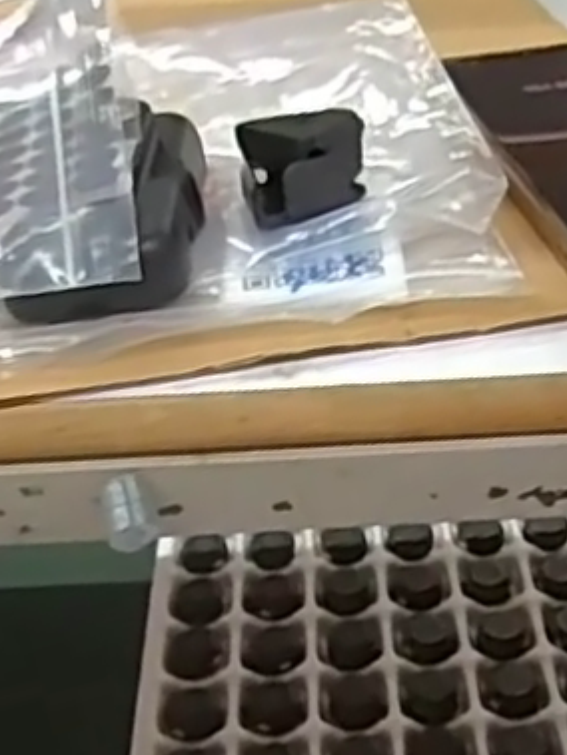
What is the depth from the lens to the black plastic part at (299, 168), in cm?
36.8
